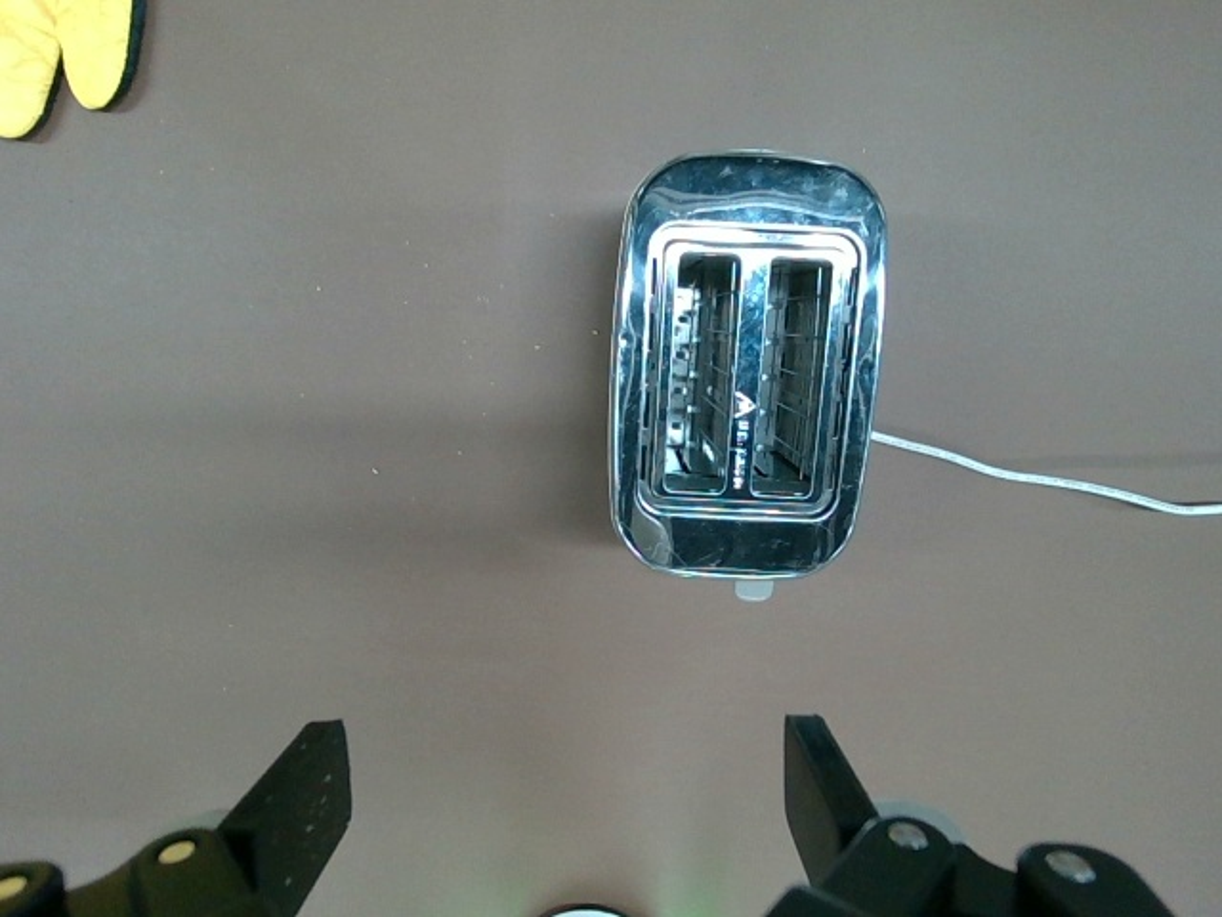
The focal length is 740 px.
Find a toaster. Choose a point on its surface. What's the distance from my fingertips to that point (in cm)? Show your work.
Where the fingertips would meet: pixel (567, 730), depth ~ 16.4 cm
Toaster: pixel (751, 394), depth ~ 42.7 cm
Ahead = object depth - fingertip depth = 42.7 - 16.4 = 26.3 cm
Right of the fingertips ~ 8.9 cm
Down from the fingertips ~ -9.8 cm
Total distance = sqrt(ahead**2 + right**2 + down**2) = sqrt(26.3**2 + 8.9**2 + (-9.8)**2) = 29.4 cm
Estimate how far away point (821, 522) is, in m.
0.444
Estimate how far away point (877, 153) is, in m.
0.572
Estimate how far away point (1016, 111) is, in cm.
56.6
